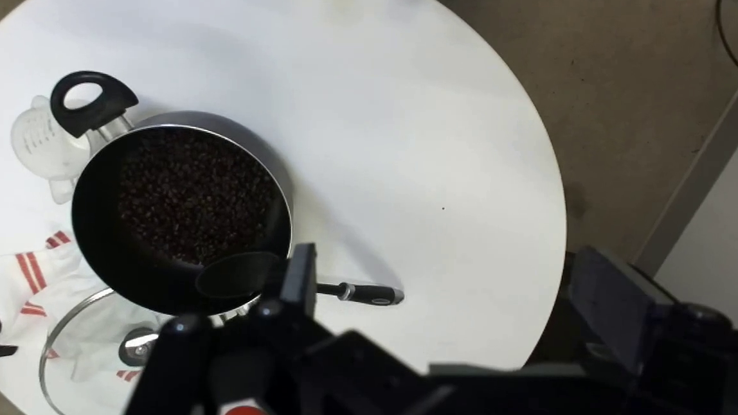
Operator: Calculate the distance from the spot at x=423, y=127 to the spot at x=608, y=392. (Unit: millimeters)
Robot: Roughly 539 mm in a straight line.
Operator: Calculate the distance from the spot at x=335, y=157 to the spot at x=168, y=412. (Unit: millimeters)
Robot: Roughly 546 mm in a straight line.
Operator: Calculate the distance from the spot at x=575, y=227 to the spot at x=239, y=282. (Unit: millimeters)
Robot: Roughly 1345 mm in a straight line.
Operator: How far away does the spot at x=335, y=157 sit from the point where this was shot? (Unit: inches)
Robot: It's about 24.3 in away.
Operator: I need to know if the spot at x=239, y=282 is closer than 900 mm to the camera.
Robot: yes
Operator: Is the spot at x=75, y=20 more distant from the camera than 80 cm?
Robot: no
